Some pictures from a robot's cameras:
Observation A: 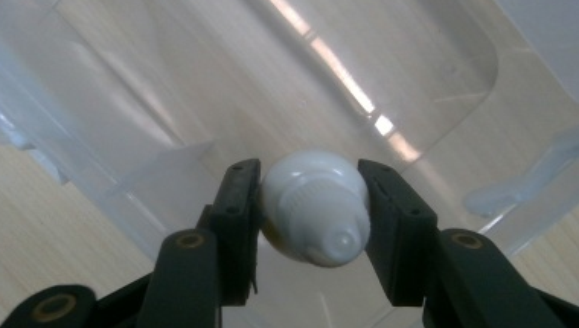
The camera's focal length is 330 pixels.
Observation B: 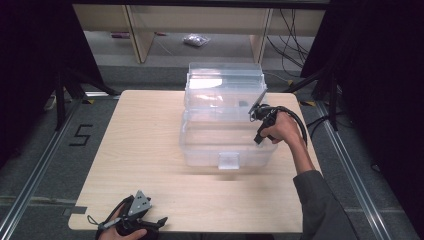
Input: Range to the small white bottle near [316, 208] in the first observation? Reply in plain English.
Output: The small white bottle near [316, 208] in the first observation is at a depth of 3 inches.
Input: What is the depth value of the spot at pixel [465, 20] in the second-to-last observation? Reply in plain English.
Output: The distance from the camera to the spot at pixel [465, 20] in the second-to-last observation is 8 inches.
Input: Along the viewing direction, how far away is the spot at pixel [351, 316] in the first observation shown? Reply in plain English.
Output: The spot at pixel [351, 316] in the first observation shown lies at roughly 9 inches from the camera.
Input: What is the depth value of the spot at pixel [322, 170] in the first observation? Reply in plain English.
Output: Looking through the camera, the spot at pixel [322, 170] in the first observation is about 3 inches away.
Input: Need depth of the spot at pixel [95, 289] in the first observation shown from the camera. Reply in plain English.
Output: The depth at the spot at pixel [95, 289] in the first observation shown is 8 inches.
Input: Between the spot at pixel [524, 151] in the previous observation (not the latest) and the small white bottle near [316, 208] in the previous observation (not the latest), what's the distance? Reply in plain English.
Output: The small white bottle near [316, 208] in the previous observation (not the latest) lies at a distance from the spot at pixel [524, 151] in the previous observation (not the latest) of about 8 inches.
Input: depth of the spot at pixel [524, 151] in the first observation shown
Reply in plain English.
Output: In camera coordinates, the spot at pixel [524, 151] in the first observation shown has a depth of 8 inches.
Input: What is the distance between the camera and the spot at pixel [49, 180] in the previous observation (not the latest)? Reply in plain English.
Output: Measured from the camera, the spot at pixel [49, 180] in the previous observation (not the latest) is 8 inches away.
